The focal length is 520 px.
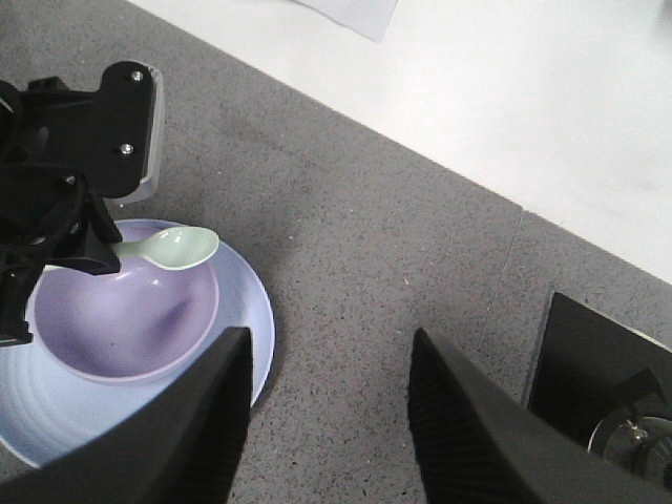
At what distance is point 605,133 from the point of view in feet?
1.77

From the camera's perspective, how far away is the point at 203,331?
0.41 meters

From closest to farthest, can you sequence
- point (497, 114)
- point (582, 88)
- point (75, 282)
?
point (75, 282) → point (582, 88) → point (497, 114)

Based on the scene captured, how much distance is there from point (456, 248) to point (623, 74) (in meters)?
0.23

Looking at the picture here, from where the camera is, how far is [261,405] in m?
0.43

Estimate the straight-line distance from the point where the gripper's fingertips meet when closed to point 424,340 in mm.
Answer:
22

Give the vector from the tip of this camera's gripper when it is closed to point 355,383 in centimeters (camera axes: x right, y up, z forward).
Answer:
(1.6, -10.2, 34.0)

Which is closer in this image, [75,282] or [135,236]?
[75,282]

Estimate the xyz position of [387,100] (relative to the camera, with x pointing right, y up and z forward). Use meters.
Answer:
(0.061, 0.162, 0.629)

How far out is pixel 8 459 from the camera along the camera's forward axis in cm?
36.9

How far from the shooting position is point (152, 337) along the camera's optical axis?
438 millimetres

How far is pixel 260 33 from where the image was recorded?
0.65 meters

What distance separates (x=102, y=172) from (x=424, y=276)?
372mm

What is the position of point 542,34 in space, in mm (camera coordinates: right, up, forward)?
(196, 192, 501)

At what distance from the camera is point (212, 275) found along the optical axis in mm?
423

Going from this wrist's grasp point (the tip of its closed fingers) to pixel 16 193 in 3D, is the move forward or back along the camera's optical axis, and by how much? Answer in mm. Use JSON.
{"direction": "forward", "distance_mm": 123}

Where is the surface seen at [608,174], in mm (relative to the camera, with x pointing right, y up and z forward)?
(293, 65, 568)

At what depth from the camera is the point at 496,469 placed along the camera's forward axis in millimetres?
67

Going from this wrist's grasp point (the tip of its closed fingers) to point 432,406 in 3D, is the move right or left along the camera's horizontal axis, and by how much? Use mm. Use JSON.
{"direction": "right", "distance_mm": 18}

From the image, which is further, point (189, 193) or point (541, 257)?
point (541, 257)

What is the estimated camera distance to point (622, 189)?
0.57m

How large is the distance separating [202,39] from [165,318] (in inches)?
16.25

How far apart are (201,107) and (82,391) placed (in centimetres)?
35.0

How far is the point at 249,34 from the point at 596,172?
0.44 m

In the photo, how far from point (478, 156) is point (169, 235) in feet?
1.31

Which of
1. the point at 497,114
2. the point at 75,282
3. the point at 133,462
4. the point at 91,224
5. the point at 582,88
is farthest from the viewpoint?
the point at 497,114

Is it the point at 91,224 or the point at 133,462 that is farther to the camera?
the point at 91,224
